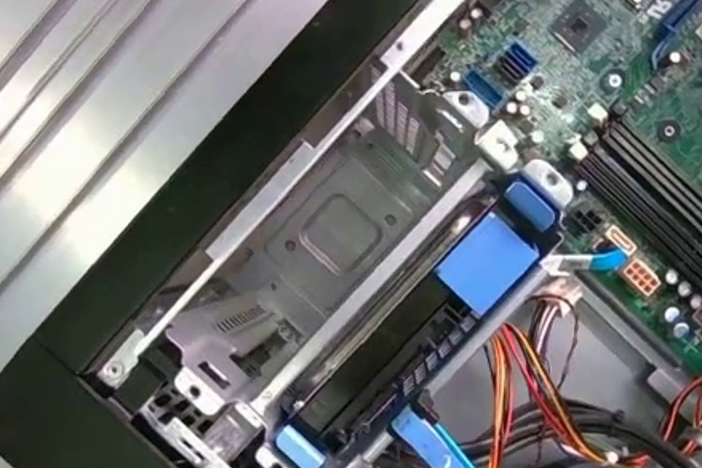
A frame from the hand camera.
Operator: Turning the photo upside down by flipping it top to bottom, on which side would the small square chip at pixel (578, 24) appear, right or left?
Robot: right
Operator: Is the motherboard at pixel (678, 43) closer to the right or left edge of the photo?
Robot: right
